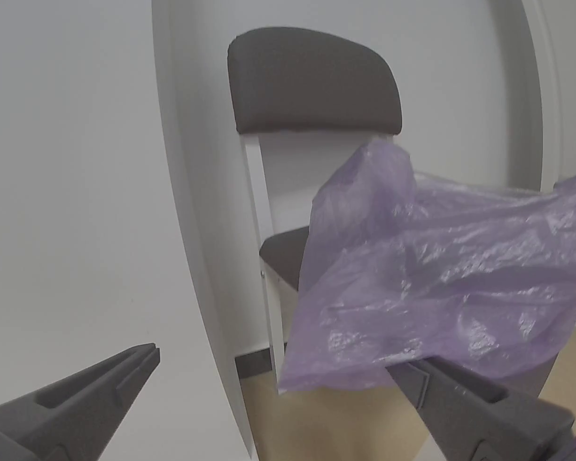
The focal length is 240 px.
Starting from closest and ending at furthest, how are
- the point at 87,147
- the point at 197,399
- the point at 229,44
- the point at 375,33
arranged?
the point at 87,147
the point at 197,399
the point at 229,44
the point at 375,33

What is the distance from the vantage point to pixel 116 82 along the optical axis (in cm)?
14.0

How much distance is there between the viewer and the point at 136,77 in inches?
5.69

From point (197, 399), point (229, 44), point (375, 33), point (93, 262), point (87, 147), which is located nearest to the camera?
point (87, 147)

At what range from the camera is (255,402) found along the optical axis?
0.527m

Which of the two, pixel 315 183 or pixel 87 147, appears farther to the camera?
pixel 315 183

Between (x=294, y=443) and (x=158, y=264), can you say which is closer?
(x=158, y=264)

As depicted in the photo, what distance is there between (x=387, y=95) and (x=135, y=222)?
0.533 meters

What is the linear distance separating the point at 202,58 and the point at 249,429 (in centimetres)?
70.0

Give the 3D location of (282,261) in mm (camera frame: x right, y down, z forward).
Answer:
(-7, 40, 315)

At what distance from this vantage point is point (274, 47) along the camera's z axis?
0.341 metres

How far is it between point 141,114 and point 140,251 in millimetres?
111

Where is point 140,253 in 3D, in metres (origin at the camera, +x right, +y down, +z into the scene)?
(-0.123, 0.020, 0.181)

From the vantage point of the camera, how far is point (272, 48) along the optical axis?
0.340m

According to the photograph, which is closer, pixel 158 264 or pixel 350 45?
pixel 158 264

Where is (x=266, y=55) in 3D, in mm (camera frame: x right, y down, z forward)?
(-30, -281, 337)

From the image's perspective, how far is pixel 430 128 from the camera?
61.1 centimetres

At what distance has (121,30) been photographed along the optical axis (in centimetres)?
12.9

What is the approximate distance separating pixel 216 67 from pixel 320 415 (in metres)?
0.775

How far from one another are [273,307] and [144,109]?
394 mm

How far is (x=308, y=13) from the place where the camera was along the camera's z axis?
0.419 meters

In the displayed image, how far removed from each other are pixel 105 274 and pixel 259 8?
54.9cm

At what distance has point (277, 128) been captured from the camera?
0.370m
